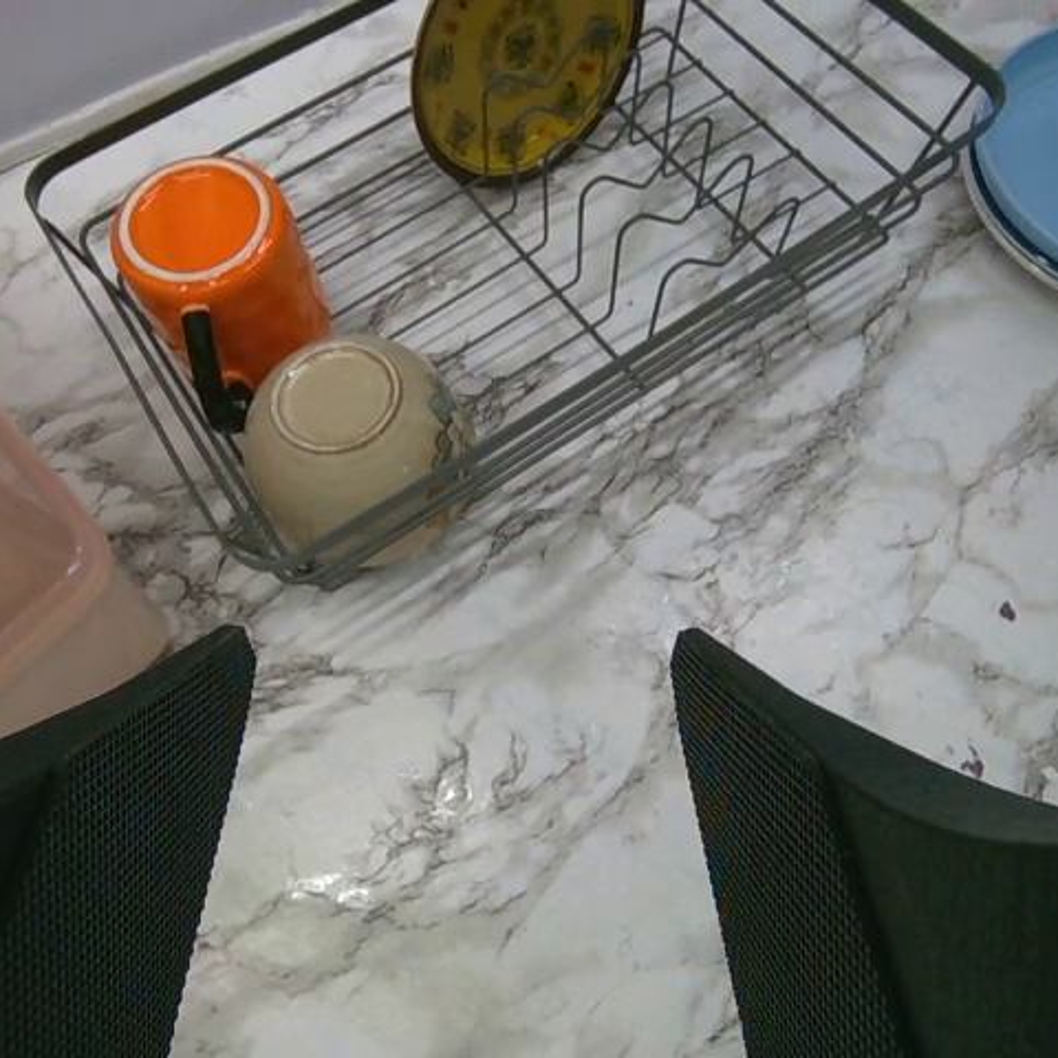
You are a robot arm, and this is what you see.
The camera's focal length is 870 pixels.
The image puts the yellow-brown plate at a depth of 481 mm.
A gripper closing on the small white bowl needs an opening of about 95 mm.
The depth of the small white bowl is 373 mm.
